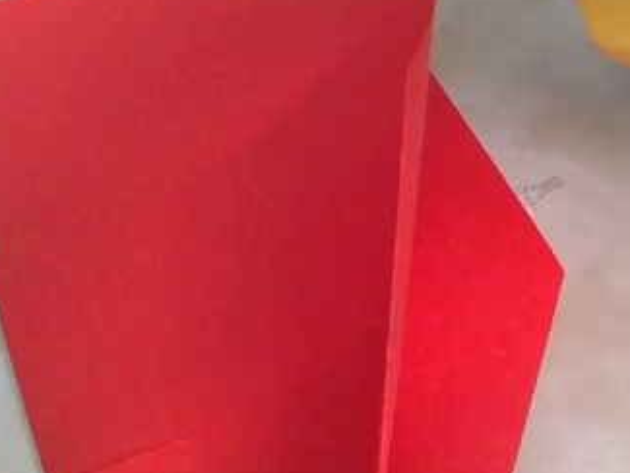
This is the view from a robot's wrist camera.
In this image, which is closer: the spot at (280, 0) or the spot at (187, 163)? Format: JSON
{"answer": "spot at (187, 163)"}
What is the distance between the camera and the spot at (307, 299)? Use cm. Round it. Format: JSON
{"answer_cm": 14}
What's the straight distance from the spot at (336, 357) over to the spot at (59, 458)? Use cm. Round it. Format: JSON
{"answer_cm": 5}
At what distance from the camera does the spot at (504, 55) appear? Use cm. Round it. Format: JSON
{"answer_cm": 17}
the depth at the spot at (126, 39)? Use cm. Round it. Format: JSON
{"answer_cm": 16}
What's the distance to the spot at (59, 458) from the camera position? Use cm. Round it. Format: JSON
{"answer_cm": 12}
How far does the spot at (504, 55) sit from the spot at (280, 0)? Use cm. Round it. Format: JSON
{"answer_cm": 5}
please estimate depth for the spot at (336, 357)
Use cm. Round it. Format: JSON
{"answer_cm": 13}
